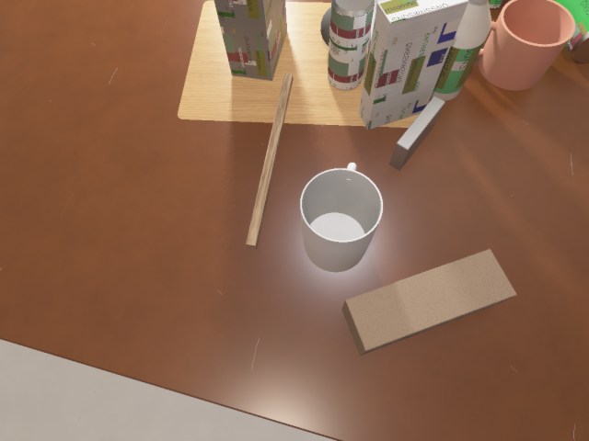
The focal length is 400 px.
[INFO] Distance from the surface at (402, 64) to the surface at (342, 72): 11.4 centimeters
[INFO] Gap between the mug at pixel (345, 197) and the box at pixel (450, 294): 4.0 centimeters
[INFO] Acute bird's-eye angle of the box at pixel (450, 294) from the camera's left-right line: 19°
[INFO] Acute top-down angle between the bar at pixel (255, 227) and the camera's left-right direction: 81°
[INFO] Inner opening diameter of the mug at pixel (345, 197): 8.0 centimeters
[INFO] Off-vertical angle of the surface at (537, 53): 0°
